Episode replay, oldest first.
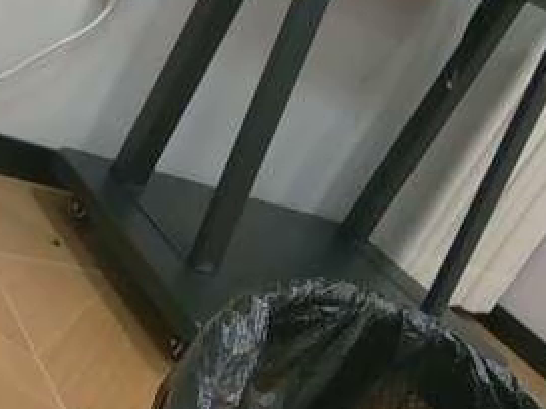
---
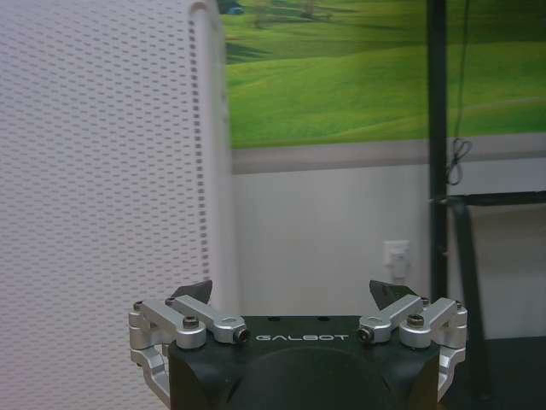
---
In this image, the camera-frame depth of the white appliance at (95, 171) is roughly 2 feet.
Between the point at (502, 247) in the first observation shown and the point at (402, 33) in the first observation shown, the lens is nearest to the point at (402, 33) in the first observation shown.
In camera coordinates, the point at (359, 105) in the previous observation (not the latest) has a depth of 5 feet.
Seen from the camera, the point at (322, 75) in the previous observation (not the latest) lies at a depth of 5 feet.
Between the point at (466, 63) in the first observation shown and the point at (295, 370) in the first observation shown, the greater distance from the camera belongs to the point at (466, 63) in the first observation shown.
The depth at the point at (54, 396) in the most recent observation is 2 feet.
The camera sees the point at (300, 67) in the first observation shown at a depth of 3 feet.
